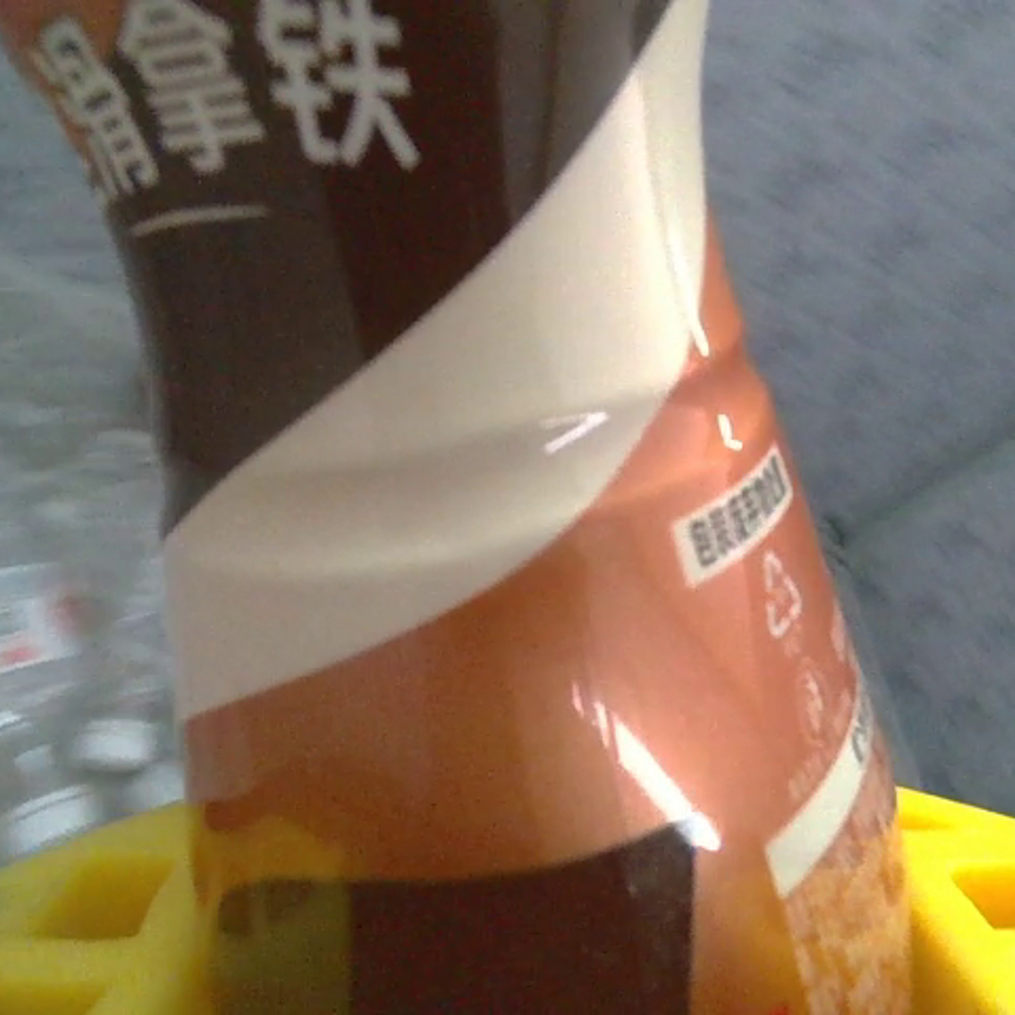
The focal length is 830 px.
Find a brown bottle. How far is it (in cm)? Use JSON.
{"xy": [536, 745], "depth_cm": 5.1}
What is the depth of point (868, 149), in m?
0.57
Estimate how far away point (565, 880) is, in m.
0.05
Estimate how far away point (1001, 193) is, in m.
0.62
